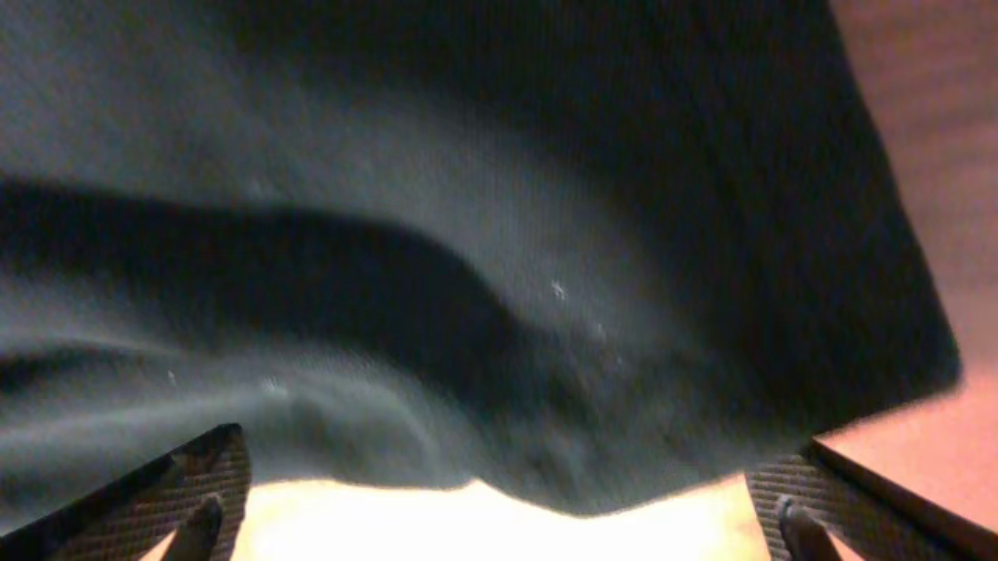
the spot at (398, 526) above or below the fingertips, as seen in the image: Below.
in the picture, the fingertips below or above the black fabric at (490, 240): Below.
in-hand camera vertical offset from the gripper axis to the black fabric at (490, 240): 4.0 cm up.
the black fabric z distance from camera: 8.9 cm.
